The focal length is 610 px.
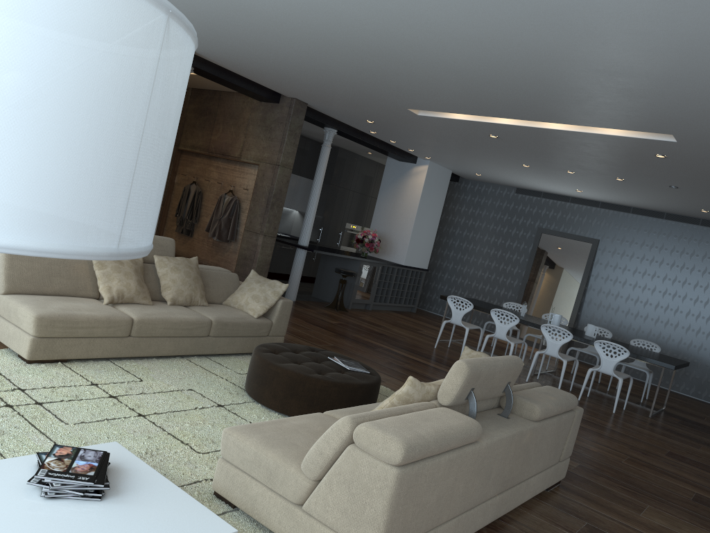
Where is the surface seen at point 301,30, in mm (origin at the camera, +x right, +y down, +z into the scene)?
(-457, -2035, 5299)

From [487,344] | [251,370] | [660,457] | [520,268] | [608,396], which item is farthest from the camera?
[520,268]

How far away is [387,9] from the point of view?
14.1ft

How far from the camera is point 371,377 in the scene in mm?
4791

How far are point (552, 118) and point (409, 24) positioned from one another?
2358mm

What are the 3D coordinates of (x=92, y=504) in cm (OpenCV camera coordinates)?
(-102, 93, 240)

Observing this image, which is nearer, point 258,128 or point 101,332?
point 101,332

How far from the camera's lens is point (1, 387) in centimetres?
372

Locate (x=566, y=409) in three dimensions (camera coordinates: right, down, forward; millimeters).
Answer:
(1408, 955, 4099)

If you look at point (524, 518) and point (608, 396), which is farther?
point (608, 396)

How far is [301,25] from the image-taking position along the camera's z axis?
5162 millimetres

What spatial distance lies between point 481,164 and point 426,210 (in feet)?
5.78

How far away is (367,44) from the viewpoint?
17.3ft

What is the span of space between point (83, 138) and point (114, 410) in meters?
3.38

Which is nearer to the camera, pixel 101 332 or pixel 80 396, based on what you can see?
pixel 80 396

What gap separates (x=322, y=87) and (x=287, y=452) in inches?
217

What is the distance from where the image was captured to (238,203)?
30.1ft

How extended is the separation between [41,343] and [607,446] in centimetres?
501

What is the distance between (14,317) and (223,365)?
170cm

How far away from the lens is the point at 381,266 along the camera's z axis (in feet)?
37.3

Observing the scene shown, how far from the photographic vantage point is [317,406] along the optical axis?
4.41m

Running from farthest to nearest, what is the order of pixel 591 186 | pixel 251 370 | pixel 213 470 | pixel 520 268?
pixel 520 268 → pixel 591 186 → pixel 251 370 → pixel 213 470

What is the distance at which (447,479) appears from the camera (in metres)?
2.81
